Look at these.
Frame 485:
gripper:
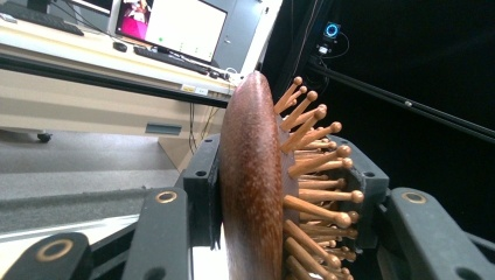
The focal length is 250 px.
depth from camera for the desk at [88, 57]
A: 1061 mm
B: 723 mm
A
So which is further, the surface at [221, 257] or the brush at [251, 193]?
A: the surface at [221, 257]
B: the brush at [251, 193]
A
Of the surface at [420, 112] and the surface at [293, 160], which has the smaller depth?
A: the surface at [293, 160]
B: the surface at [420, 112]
A
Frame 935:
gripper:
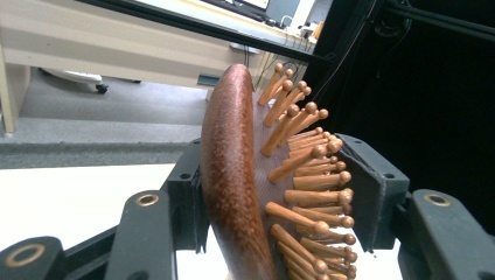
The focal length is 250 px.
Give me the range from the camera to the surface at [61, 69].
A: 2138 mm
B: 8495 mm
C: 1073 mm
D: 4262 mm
C
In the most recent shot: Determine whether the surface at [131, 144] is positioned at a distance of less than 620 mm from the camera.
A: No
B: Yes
A
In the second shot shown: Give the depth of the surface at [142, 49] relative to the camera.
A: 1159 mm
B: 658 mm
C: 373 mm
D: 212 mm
A
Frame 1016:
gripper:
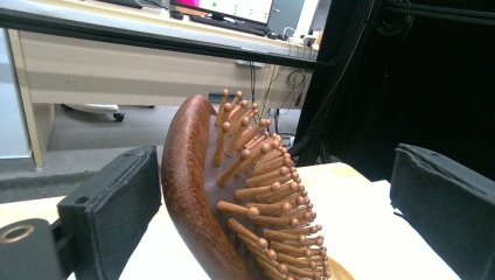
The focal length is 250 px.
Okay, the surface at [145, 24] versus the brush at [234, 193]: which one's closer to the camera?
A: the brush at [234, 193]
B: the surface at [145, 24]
A
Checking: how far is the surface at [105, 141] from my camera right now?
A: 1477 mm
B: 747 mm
A
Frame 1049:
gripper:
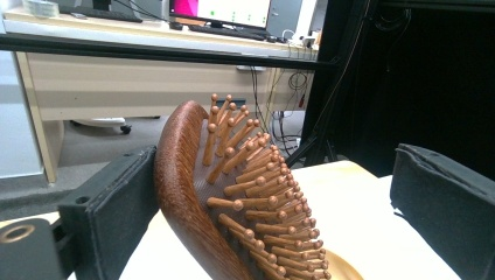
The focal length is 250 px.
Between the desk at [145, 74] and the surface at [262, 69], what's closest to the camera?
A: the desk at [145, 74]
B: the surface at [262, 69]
A
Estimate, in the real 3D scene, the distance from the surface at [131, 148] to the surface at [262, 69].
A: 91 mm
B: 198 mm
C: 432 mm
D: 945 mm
D
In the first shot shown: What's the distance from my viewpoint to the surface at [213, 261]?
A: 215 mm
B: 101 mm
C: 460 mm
C
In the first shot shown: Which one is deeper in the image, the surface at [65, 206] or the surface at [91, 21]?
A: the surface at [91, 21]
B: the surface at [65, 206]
A
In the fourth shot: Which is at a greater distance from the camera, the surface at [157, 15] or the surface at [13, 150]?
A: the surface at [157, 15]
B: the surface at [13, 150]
A
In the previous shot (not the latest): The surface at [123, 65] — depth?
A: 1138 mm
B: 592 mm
A
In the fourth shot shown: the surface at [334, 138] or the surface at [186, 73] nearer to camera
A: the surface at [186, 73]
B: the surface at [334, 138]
A
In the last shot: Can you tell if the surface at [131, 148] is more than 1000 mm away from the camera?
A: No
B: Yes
B
